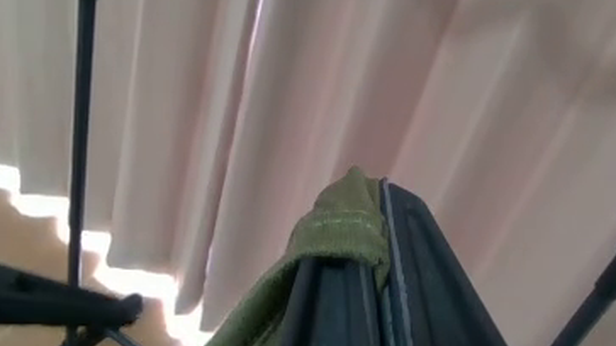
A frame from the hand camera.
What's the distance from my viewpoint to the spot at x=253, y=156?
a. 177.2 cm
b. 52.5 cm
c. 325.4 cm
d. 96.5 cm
d
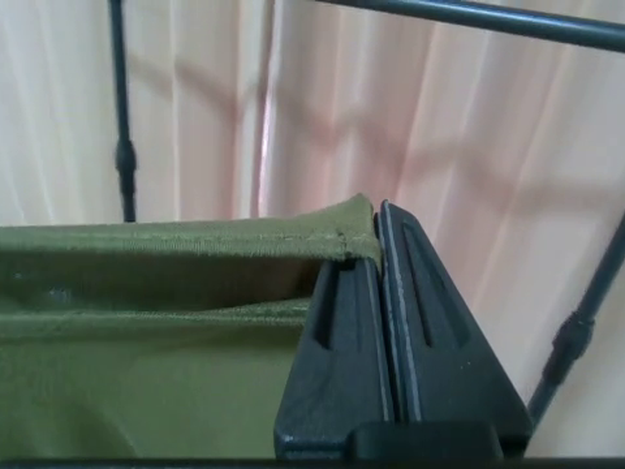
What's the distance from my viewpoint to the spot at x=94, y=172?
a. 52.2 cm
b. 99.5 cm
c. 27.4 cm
b
